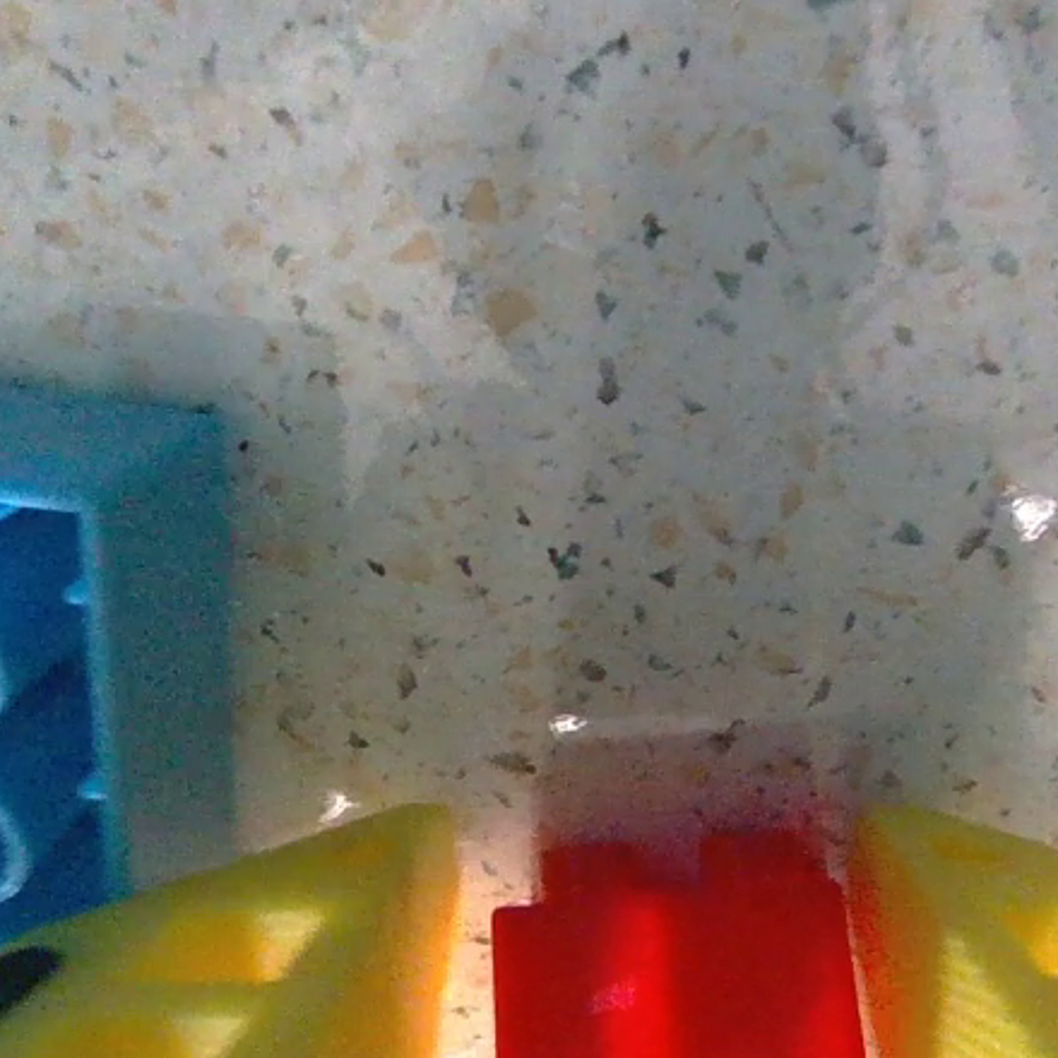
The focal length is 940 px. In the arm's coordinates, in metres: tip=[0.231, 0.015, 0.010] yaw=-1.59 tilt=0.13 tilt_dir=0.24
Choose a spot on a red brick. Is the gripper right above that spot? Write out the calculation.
Red brick: pixel (681, 972)
Spot straight below the gripper: (652, 849)
Gap right in the picture ≈ 0.002 m
Gap up in the picture ≈ -0.005 m
Picture right, in the arm's axes = (cos(yaw), sin(yaw)) = (cos(-1.59), sin(-1.59)) = (-0.019, -1.000)
Picture up, in the arm's axes = (-sin(yaw), cos(yaw)) = (1.000, -0.019)
Move = gap right · picture right + gap up · picture up = 0.002 · (-0.019, -1.000) + (-0.005) · (1.000, -0.019) = (-0.005, -0.002) m
New position = tip + move = (0.231, 0.015) + (-0.005, -0.002) = (0.226, 0.013) m
Length of the move = √((-0.005)² + (-0.002)²) = 0.005 m
Lined up (within 0.02 m)? 0.005 < 0.02, so yes
